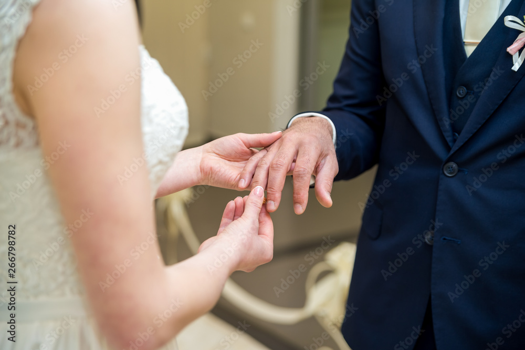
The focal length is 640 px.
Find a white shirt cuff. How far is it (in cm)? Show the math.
Location: (317, 115)
Edge pixels: (297, 114), (335, 131)
Apparent size = √((335 - 297)² + (131 - 114)²) = 42 px
Actual size ≈ 7.0 cm
Depth = focal length × actual size / apparent size = 640 × 7.0 / 42 = 106.7 cm
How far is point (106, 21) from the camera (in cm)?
65.0
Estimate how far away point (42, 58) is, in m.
0.64
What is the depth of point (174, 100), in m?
0.78
